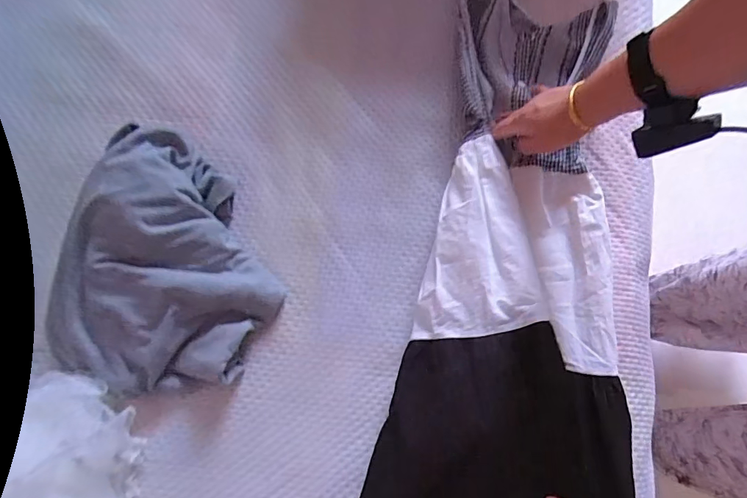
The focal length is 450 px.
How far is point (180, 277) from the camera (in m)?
0.50
